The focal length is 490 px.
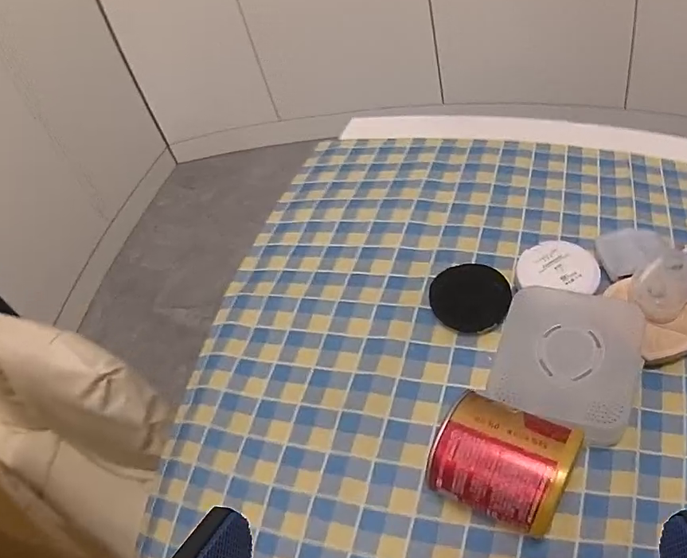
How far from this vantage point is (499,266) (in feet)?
1.082

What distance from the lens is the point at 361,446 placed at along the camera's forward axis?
0.884 ft

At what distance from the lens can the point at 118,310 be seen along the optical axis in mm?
1184

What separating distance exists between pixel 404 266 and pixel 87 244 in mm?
1181

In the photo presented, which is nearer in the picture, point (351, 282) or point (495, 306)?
point (495, 306)

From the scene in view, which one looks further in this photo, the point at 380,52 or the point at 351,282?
the point at 380,52

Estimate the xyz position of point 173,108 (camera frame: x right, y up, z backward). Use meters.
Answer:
(-0.553, 0.547, -1.418)

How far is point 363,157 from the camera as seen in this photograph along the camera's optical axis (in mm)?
462

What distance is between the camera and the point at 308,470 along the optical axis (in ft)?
0.882

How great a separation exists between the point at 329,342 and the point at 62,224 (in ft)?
3.716

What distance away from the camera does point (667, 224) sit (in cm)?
31.7

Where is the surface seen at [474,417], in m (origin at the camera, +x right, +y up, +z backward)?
(0.058, -0.062, -0.208)

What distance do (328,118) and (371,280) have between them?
1.096 m

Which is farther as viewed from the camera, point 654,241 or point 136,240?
point 136,240

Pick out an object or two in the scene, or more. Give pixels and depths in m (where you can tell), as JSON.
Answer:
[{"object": "cream cushion", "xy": [5, 378]}, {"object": "gold lid", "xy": [560, 485], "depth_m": 0.174}, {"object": "translucent square container", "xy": [566, 366], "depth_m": 0.233}]

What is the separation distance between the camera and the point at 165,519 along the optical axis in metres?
0.273

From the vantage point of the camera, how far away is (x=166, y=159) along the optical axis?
153.9 centimetres

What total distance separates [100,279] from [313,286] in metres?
1.148
